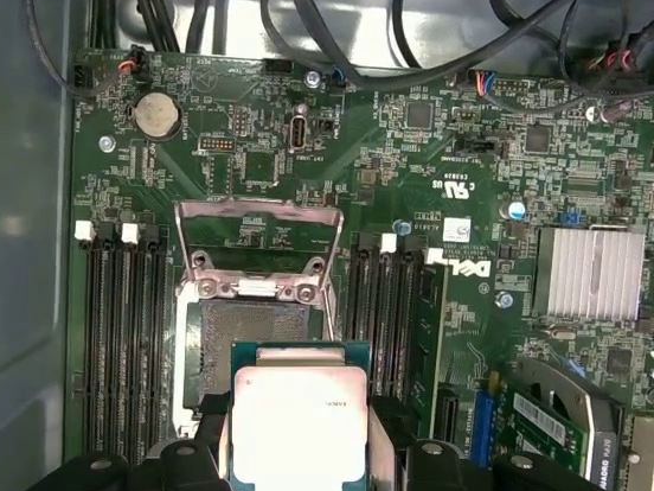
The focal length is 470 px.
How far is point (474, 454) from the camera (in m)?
0.231
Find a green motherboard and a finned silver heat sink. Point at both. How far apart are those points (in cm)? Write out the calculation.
Green motherboard: pixel (251, 145), depth ~ 22.3 cm
Finned silver heat sink: pixel (589, 273), depth ~ 21.7 cm
Offset across the image ~ 16.9 cm
Depth offset = 22.3 - 21.7 = 0.6 cm
Total distance = sqrt(offset across the image**2 + depth offset**2) = sqrt(16.9**2 + 0.6**2) = 16.9 cm
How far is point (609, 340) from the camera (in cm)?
23.1
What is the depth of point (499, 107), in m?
0.223
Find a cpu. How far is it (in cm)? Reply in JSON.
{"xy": [299, 432], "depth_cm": 14.3}
